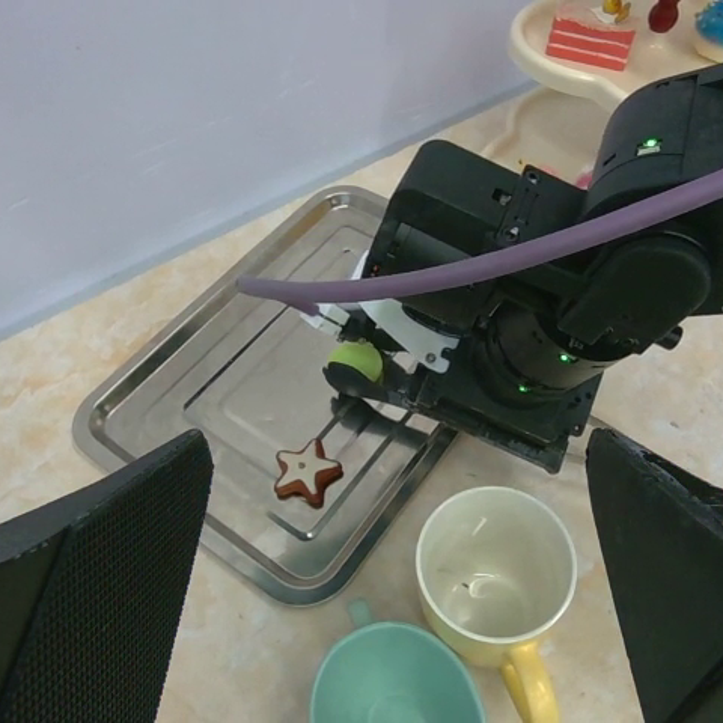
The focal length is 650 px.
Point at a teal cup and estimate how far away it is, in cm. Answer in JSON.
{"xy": [393, 678], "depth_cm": 36.2}
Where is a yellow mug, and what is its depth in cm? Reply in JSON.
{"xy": [496, 558], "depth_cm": 39.0}
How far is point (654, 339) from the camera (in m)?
0.242
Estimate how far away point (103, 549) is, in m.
0.095
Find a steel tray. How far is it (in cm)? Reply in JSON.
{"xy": [220, 377], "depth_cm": 52.8}
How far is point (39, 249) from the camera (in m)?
0.569
